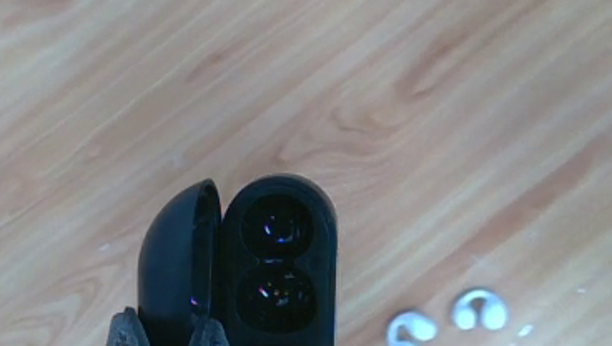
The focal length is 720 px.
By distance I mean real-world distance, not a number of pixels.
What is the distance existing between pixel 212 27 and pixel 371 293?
179mm

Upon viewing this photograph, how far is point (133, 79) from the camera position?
41.5cm

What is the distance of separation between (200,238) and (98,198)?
290 mm

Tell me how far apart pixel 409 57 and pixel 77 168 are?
20.2 centimetres

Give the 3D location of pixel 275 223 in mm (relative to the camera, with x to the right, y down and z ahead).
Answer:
(-7, 10, 147)

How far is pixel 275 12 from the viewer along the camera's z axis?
0.43m

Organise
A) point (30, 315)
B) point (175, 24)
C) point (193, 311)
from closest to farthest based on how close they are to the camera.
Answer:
point (193, 311) → point (30, 315) → point (175, 24)

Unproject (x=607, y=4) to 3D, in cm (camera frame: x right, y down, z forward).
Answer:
(16.8, -9.4, 45.3)

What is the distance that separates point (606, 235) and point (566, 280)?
1.34 inches

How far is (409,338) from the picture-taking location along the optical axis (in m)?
0.42

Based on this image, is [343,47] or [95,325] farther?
[343,47]

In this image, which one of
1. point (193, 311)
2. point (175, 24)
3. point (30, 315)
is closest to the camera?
point (193, 311)

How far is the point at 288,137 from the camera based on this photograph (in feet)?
1.39

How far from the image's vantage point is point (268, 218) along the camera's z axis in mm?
147

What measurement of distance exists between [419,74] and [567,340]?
173 mm

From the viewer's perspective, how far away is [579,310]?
0.43 m

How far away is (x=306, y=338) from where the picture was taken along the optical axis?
14.5 cm

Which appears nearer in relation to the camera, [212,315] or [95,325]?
[212,315]

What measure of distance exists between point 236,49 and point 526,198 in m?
0.19

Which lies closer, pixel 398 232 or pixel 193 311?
pixel 193 311

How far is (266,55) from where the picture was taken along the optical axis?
0.43 metres

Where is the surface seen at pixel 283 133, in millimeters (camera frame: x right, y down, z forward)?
(-15, -22, 422)

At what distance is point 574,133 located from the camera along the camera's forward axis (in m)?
0.44
